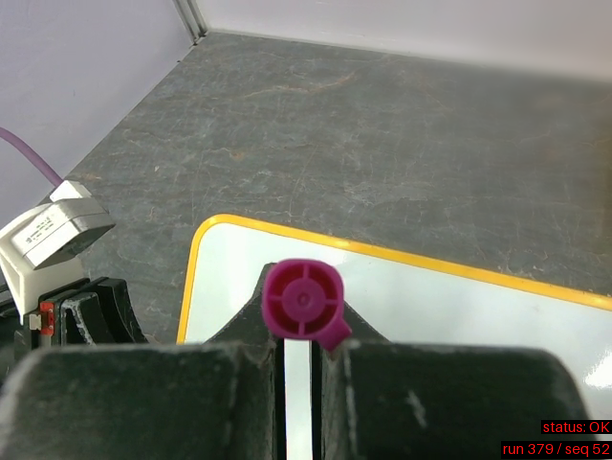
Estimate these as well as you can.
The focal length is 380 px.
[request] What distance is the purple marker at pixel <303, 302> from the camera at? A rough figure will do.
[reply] 68 millimetres.
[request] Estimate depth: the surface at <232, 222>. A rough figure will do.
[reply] Estimated at 235 millimetres.
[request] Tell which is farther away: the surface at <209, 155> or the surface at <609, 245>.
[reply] It would be the surface at <209, 155>.
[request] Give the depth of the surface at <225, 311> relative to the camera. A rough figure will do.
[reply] Depth: 237 millimetres.
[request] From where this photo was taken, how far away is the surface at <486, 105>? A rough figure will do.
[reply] 479 millimetres from the camera.
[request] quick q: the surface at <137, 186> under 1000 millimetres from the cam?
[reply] Yes.
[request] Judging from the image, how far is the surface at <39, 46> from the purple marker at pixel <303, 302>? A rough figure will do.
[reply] About 697 millimetres, straight-line.
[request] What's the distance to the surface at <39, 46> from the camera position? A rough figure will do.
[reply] 559 millimetres from the camera.
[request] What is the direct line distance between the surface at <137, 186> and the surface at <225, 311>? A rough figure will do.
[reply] Around 370 millimetres, point to point.
